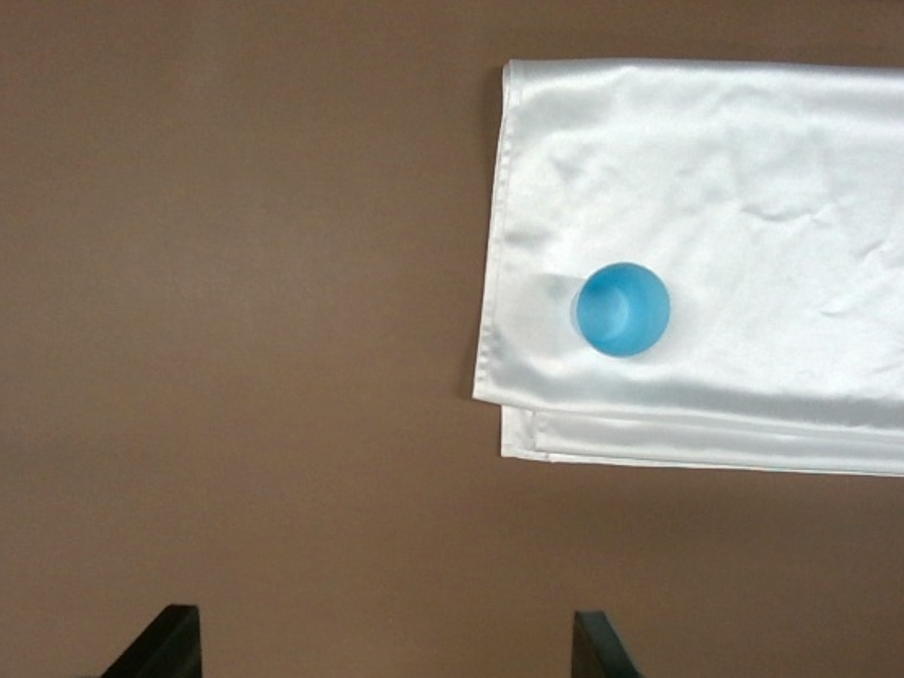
TCP aim correction toward the blue cup (cm; positive means right and up): [17.2, 11.1]
camera range to the blue cup (cm): 52.4
